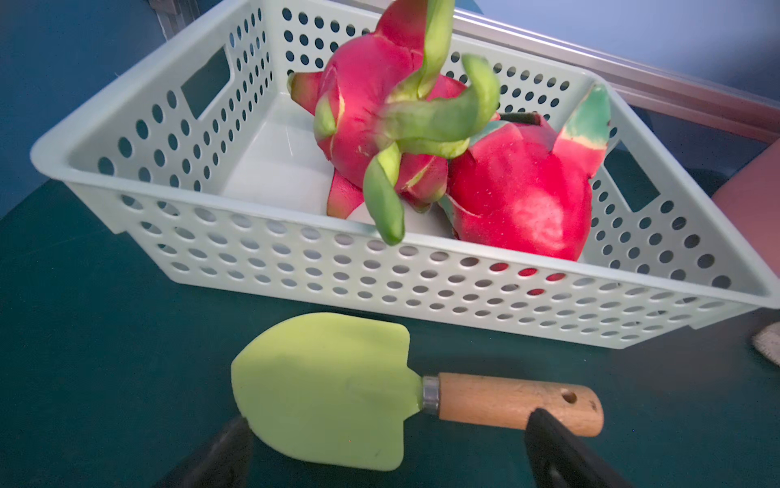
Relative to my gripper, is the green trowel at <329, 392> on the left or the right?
left

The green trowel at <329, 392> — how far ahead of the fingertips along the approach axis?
about 3.6 cm

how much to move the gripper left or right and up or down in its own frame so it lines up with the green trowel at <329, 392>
3.0 cm left; 3.6 cm down

